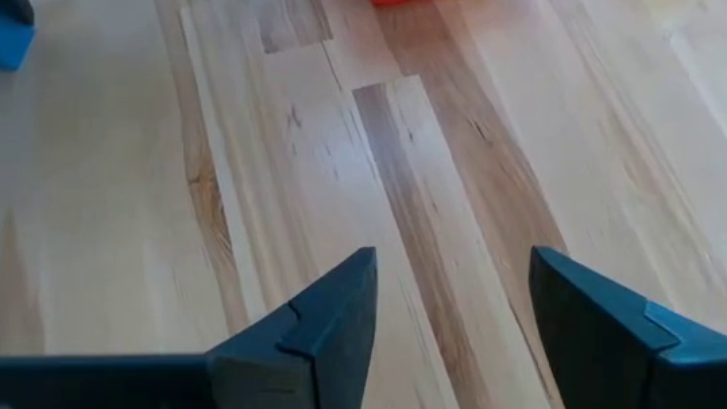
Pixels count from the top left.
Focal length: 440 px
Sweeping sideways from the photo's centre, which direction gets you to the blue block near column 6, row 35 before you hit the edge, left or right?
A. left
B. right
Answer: A
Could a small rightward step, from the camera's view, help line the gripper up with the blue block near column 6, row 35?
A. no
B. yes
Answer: A
